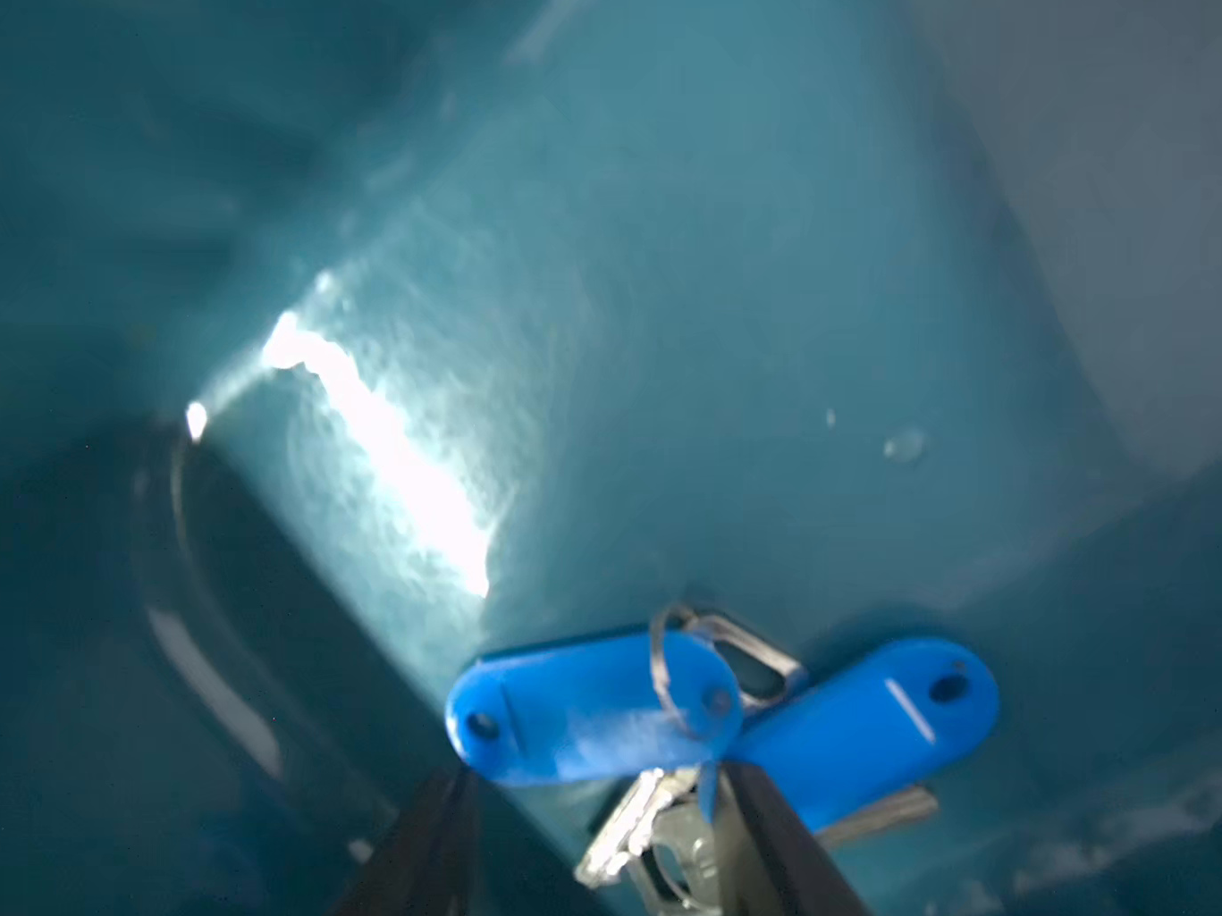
Measure the width of the blue-tagged key located at (557, 713) from the image. A rough figure will do. Answer in a sentence.
Answer:
To grasp the blue-tagged key located at (557, 713), the gripper must open about 21mm.
